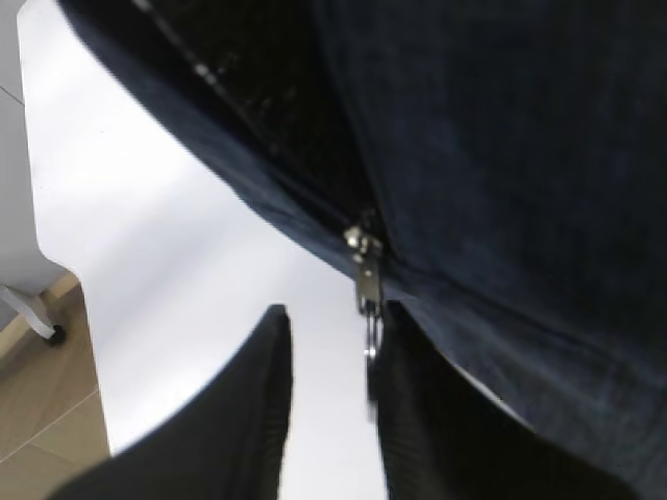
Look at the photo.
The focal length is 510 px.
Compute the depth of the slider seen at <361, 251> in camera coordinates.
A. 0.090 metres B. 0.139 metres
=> A
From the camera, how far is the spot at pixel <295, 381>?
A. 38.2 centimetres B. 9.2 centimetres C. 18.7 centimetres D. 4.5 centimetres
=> C
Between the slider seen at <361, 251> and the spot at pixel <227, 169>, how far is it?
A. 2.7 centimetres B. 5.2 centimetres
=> A
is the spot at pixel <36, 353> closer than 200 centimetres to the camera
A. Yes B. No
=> A
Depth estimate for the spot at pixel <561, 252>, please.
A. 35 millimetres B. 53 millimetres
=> B
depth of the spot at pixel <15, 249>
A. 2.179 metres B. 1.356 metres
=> B
